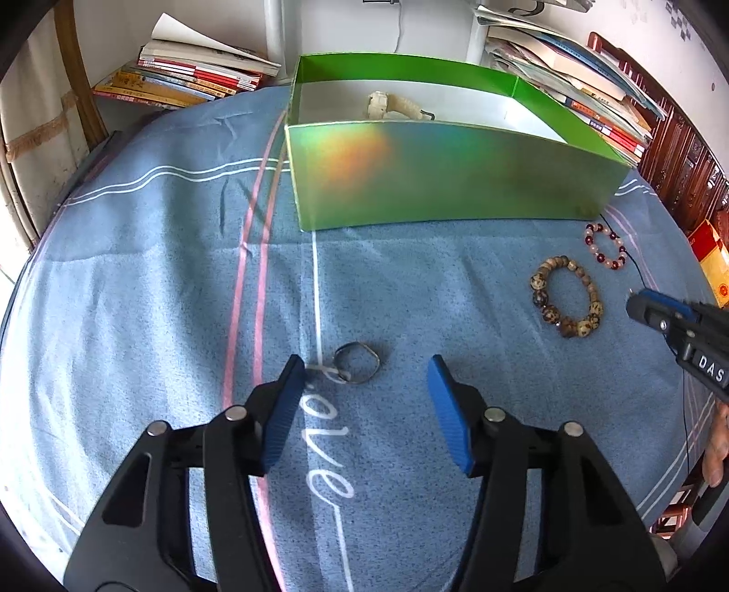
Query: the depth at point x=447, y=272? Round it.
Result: 16 centimetres.
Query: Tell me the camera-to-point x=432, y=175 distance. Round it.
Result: 15 centimetres.
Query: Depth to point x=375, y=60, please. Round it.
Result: 23 centimetres.
